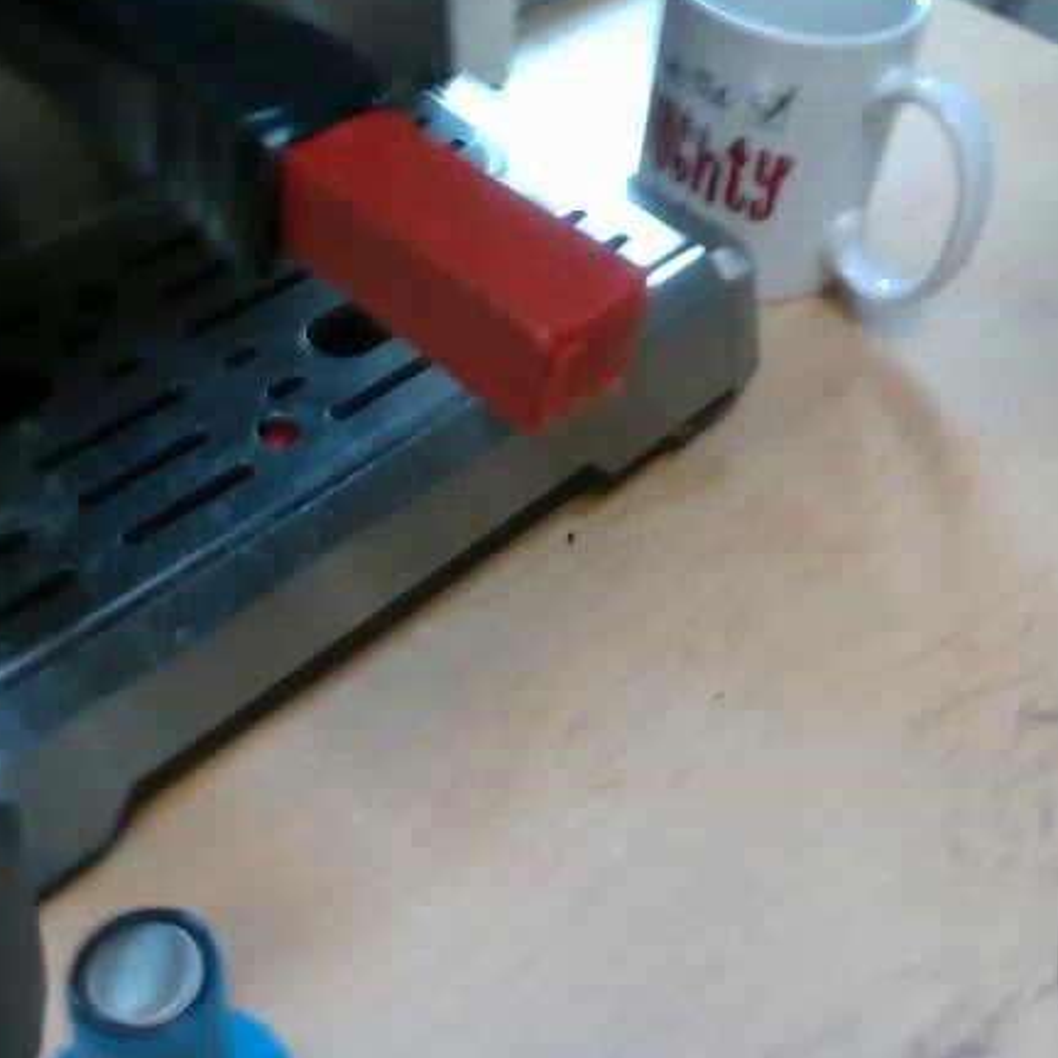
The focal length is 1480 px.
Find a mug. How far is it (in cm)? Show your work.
Pixel: (792, 99)
Endpoints: (652, 93), (989, 140)
Size in the image = sqrt((989 - 652)^2 + (140 - 93)^2) = 340 px
Real size ≈ 10.5 cm
Depth = focal length * real size / size in the image = 1480 * 10.5 / 340 = 45.7 cm
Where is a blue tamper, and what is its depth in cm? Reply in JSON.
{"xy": [162, 1017], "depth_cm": 23.7}
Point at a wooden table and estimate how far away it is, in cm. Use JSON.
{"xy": [829, 662], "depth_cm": 39.6}
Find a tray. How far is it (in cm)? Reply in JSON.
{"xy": [94, 515], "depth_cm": 32.8}
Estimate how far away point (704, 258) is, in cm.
42.1
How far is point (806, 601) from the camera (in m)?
0.411
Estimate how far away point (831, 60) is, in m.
0.436
